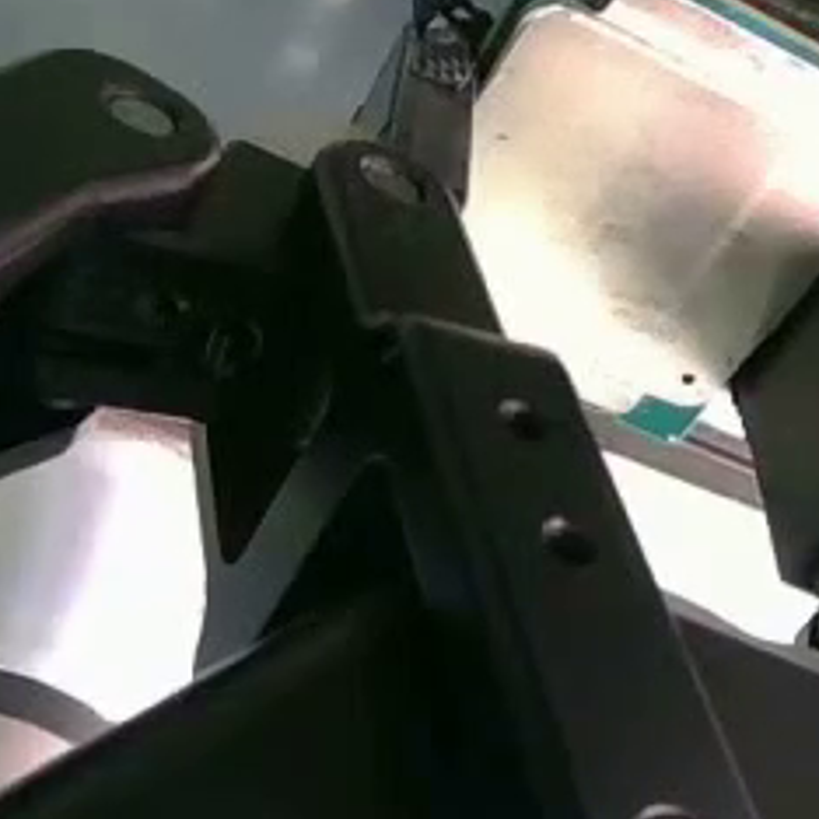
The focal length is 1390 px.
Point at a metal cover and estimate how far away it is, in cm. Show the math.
Location: (670, 187)
Opposite edges: (502, 57), (789, 302)
Apparent size = sqrt((789 - 502)**2 + (302 - 57)**2) = 377 px
True size ~ 4.3 cm
Depth = focal length * true size / apparent size = 1390 * 4.3 / 377 = 15.9 cm
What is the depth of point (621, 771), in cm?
6.6
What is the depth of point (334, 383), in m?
0.099
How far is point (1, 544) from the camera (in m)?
0.407
